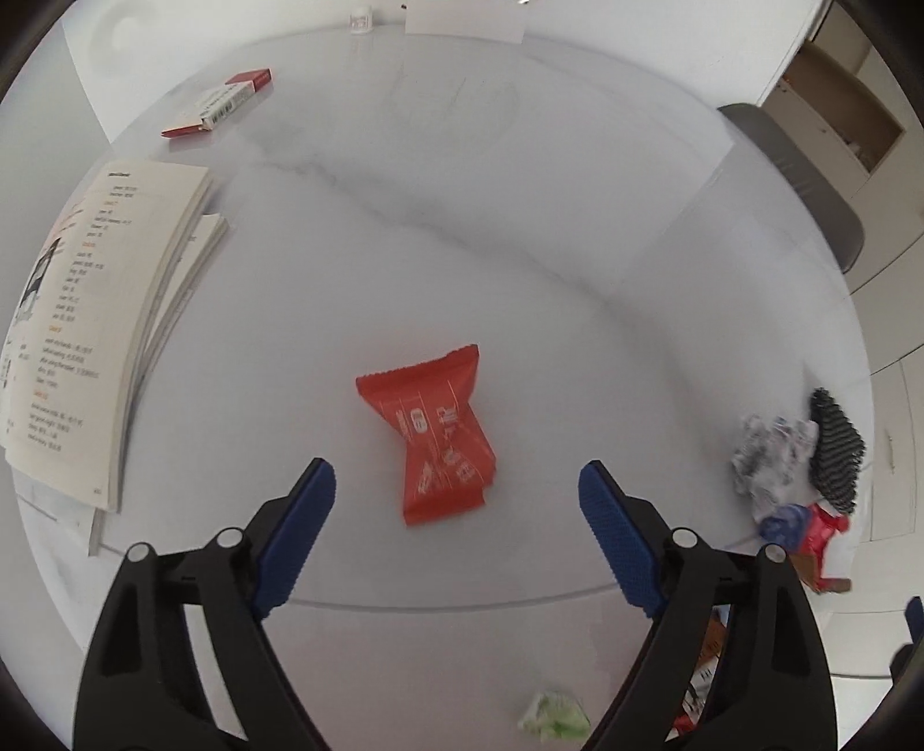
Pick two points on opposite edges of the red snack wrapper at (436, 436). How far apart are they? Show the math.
Real size ≈ 7.1 cm
Edges: (416, 364), (459, 513)
Size in the image = √((459 - 416)² + (513 - 364)²) = 155 px
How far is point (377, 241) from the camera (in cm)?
20.7
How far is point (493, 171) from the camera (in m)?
0.24
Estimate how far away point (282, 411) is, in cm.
16.7
